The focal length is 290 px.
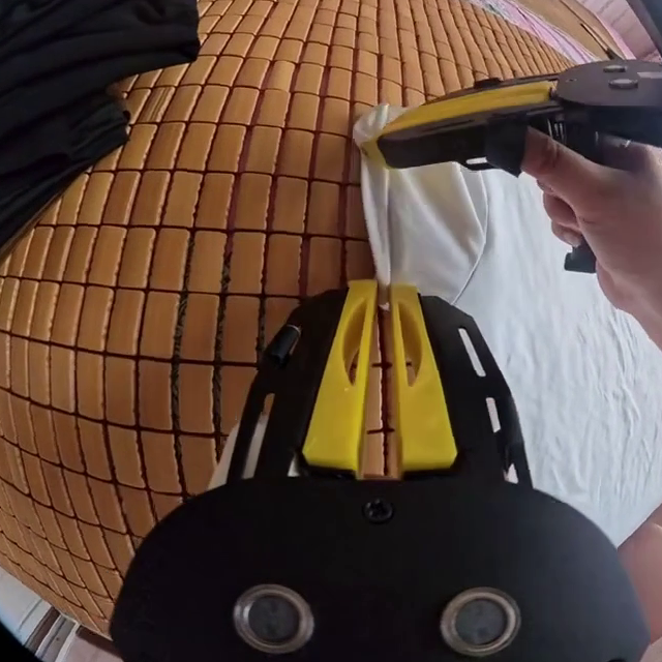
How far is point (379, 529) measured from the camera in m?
0.049

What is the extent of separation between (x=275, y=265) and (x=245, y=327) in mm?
44

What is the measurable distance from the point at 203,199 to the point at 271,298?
0.280ft

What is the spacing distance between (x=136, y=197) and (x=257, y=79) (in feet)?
0.461

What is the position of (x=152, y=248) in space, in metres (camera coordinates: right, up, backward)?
(-0.122, 0.049, -0.175)

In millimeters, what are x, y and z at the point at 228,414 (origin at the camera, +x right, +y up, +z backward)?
(-63, -51, -174)

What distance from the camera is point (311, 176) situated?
0.192 m

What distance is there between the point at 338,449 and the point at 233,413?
0.410 ft

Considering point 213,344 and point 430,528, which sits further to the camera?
point 213,344

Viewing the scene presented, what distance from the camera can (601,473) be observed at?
222 mm

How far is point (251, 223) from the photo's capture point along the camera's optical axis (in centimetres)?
18.5

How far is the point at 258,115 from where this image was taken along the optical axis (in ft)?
0.613

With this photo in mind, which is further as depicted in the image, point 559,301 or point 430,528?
point 559,301

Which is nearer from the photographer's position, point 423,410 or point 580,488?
point 423,410

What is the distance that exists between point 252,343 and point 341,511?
0.458 feet

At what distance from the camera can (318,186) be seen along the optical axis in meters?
0.193

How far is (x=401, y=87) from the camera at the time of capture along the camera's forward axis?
0.705 feet

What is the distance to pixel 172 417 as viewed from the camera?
0.169m

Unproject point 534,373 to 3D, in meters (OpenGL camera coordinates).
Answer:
(0.173, -0.044, -0.213)

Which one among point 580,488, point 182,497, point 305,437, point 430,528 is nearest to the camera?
point 430,528

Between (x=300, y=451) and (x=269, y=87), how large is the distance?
263 mm

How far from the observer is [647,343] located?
24.8 centimetres

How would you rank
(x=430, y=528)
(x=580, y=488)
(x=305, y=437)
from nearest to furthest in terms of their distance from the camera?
(x=430, y=528) → (x=305, y=437) → (x=580, y=488)
